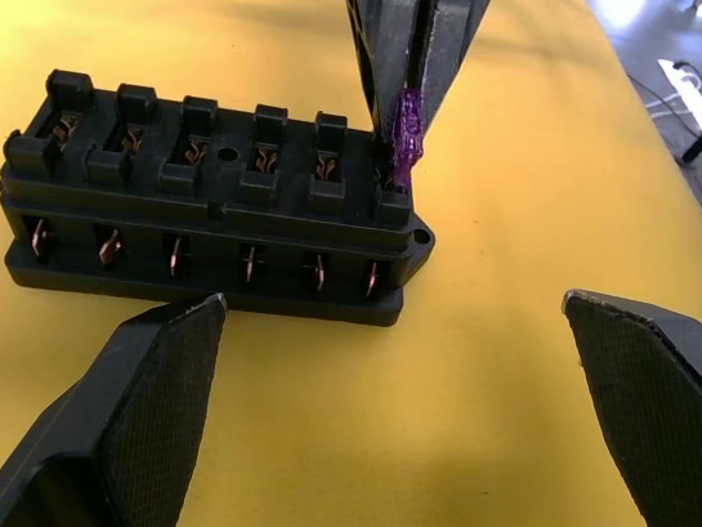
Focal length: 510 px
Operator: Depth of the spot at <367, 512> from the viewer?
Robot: 9.9 cm
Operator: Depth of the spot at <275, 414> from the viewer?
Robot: 10.8 cm
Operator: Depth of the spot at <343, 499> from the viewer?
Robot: 10.0 cm
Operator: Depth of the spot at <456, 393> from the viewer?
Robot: 11.6 cm
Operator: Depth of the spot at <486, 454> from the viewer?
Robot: 10.8 cm
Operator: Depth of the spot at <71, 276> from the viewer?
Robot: 11.3 cm
